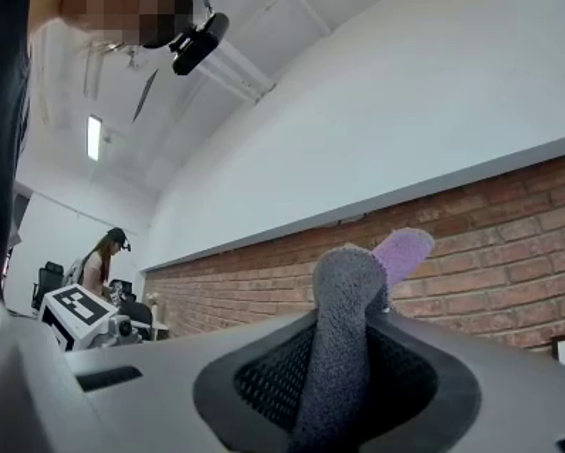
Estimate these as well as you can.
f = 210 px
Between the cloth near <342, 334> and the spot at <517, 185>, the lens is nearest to the cloth near <342, 334>.
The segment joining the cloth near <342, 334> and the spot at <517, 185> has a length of 723 mm.
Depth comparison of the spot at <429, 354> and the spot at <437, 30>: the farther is the spot at <437, 30>.
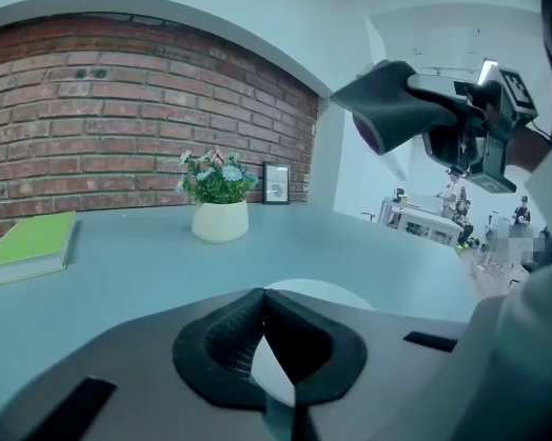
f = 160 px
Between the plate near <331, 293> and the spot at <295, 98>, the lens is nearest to the plate near <331, 293>.
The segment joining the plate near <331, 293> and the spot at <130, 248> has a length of 330 mm.
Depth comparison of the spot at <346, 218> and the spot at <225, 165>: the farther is the spot at <346, 218>.
